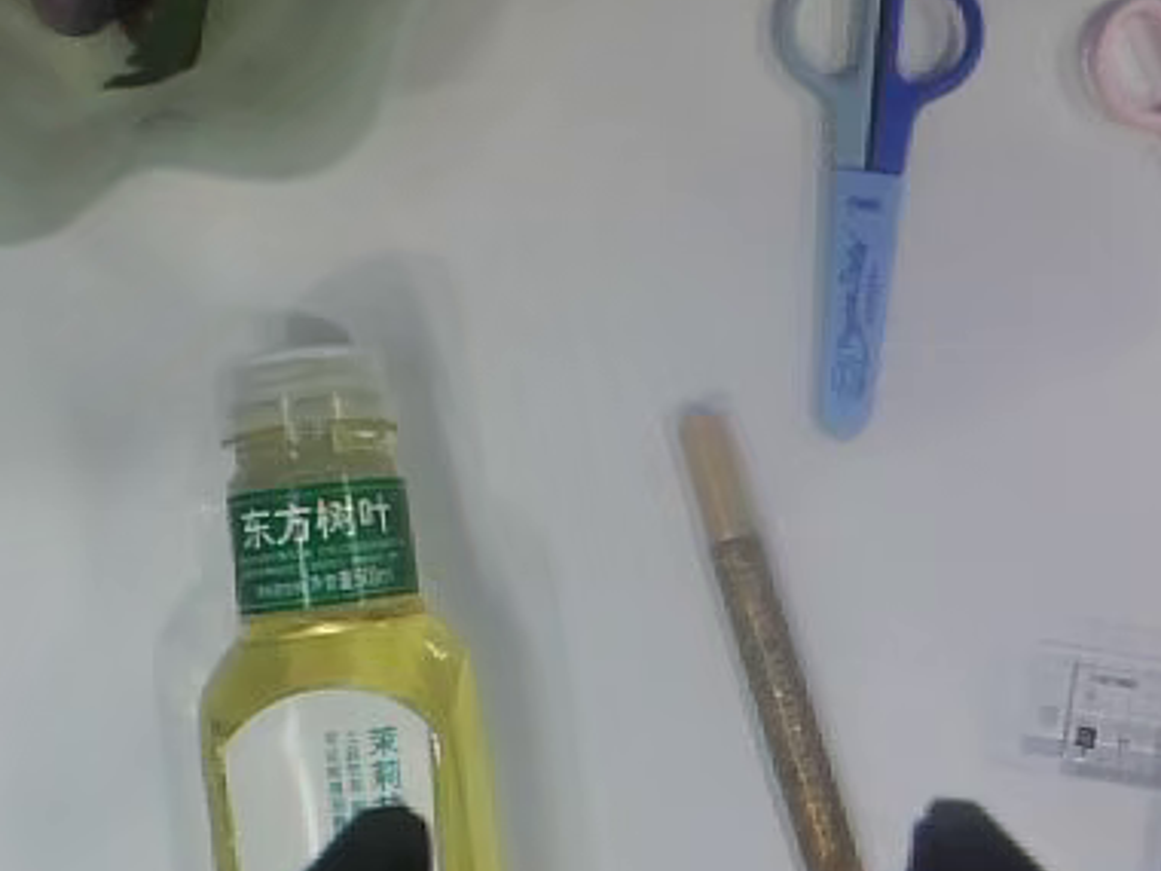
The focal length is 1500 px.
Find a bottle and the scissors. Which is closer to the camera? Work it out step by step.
Bottle: pixel (340, 707), depth ≈ 31.8 cm
Scissors: pixel (869, 102), depth ≈ 38.7 cm
Compare the depths: 31.8 < 38.7
Answer: bottle
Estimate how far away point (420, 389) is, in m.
0.381
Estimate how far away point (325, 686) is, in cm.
31.9
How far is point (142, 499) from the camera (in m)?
0.375
